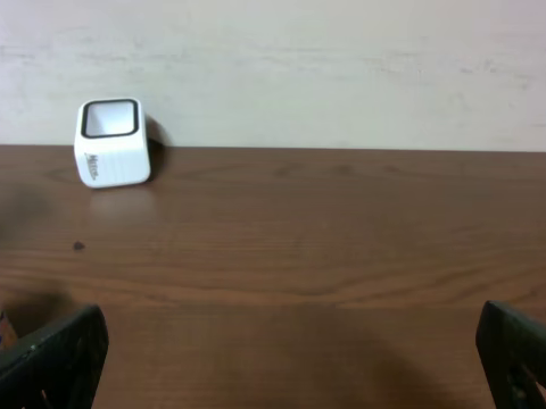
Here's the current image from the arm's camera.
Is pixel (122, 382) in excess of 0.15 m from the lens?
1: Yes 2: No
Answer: 1
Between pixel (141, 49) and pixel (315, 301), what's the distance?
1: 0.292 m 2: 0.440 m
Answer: 2
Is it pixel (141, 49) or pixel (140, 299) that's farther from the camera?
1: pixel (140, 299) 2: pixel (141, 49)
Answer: 2
